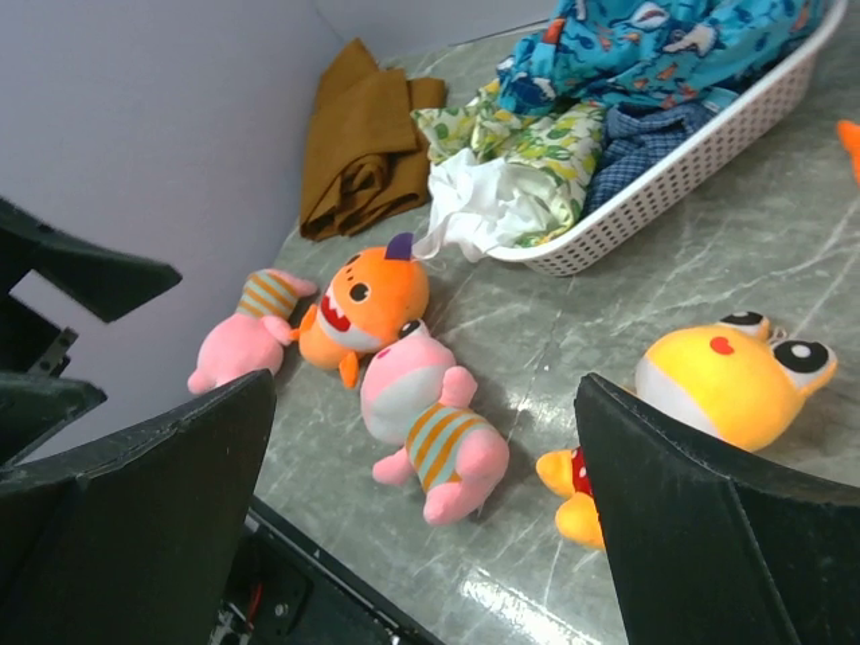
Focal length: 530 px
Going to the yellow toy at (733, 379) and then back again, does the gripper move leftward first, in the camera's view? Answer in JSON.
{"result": "no"}

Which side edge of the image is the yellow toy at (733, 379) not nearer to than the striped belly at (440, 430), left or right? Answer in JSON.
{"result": "left"}

